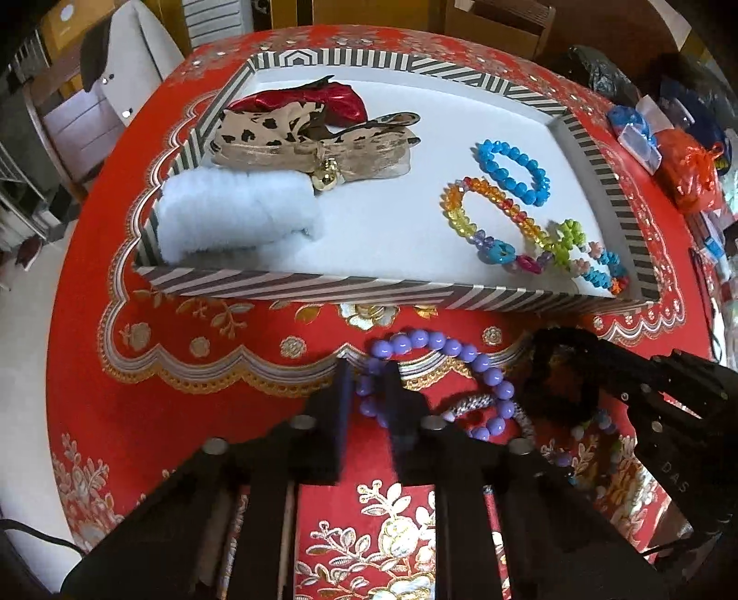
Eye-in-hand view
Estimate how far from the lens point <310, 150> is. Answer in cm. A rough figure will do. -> 13
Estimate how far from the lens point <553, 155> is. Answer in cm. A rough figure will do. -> 20
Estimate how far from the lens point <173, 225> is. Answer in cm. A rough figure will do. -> 10
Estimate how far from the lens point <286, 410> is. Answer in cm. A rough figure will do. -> 12
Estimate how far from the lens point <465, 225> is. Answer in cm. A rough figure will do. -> 15
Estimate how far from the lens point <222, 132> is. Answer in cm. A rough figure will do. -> 10
